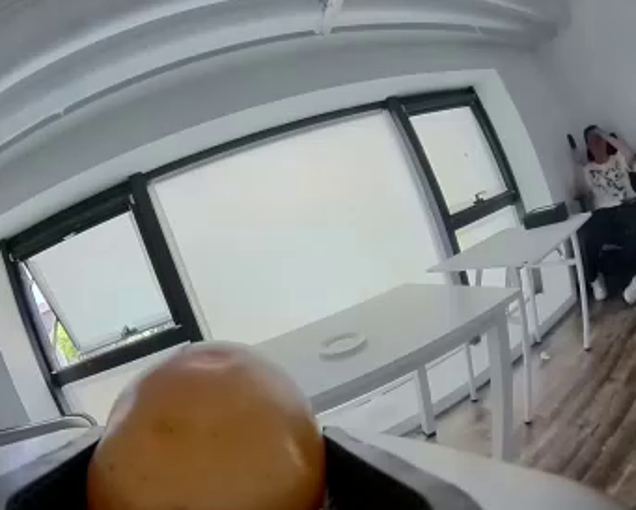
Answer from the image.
**Question:** The spot at pixel (6, 340) closer than the spot at pixel (288, 165)? Yes or no?
**Answer:** Yes.

**Question:** Please report the distance between the lens and the spot at pixel (17, 88). [centimeters]
**Answer:** About 58.4 cm.

**Question:** What's the depth of the spot at pixel (301, 127) in this frame in centimeters?
**Answer:** About 165.6 cm.

**Question:** What depth would a depth sensor at the camera report for the spot at pixel (157, 445) in centimeters?
**Answer:** About 5.7 cm.

**Question:** I'm wondering how far the spot at pixel (178, 25) is from the spot at pixel (301, 127). [centimeters]
**Answer:** About 90.8 cm.

**Question:** whats closer to the camera the spot at pixel (165, 163) or the spot at pixel (178, 25)
**Answer:** The spot at pixel (178, 25).

**Question:** Report the point-to-point distance between the spot at pixel (165, 163) and the spot at pixel (6, 340). [centimeters]
**Answer:** About 126.3 cm.

**Question:** Find the distance between the spot at pixel (17, 88) and the spot at pixel (288, 165). [centimeters]
**Answer:** About 140.0 cm.

